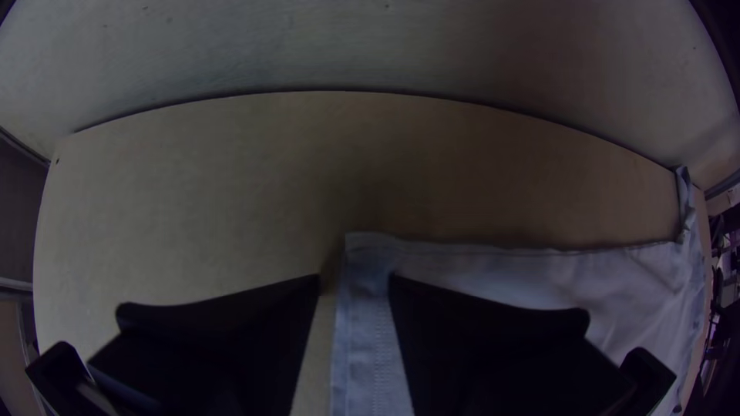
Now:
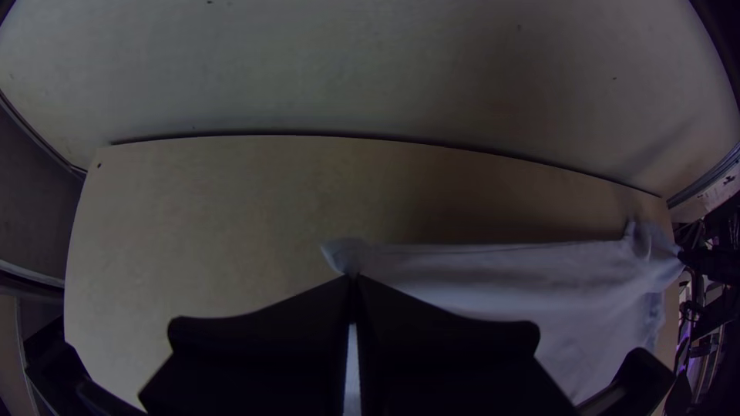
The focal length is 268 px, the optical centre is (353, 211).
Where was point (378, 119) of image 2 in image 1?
[409, 61]
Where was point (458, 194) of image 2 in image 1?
[532, 180]
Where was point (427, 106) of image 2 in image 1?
[486, 42]
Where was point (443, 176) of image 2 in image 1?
[511, 152]
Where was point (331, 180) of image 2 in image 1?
[337, 157]
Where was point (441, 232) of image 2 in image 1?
[513, 242]
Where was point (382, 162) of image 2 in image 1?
[420, 127]
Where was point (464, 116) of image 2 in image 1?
[536, 64]
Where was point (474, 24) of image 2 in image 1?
out of view
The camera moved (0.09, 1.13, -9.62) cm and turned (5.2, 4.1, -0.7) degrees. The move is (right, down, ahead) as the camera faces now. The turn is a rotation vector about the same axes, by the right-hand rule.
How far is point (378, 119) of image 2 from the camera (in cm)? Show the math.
Match in image 1: (409, 61)
Lens distortion: too large to triangulate
Estimated depth ≈ 24.6 cm
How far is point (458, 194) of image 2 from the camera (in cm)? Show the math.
Match in image 1: (532, 180)
Lens distortion: too large to triangulate
Estimated depth ≈ 24.3 cm
